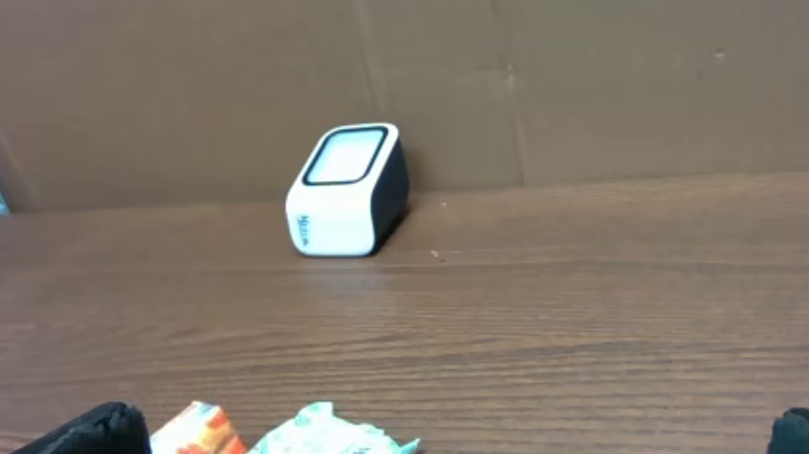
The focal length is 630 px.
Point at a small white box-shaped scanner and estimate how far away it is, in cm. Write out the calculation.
Pixel: (346, 203)
Edge pixels: (290, 190), (408, 190)
Size in pixels = 408 - 290 = 118 px
Physical size: about 11.3 cm
Distance from the camera = focal length * physical size / size in pixels = 630 * 11.3 / 118 = 60.3 cm
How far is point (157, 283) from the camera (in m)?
0.610
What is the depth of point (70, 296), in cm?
61.4
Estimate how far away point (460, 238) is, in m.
0.578
